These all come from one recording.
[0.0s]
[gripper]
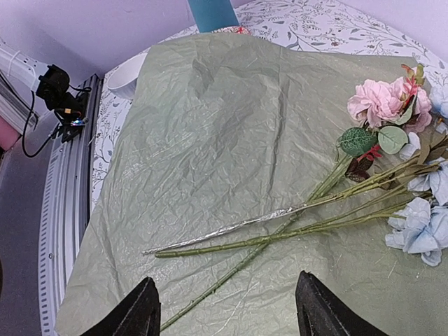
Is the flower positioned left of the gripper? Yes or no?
no
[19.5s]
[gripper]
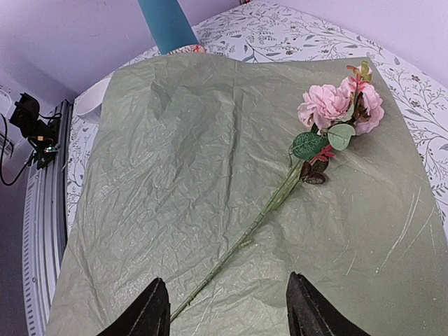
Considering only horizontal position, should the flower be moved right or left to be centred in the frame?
left
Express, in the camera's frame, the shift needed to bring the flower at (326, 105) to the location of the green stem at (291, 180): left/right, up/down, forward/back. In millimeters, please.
left: 42 / down: 87 / forward: 7
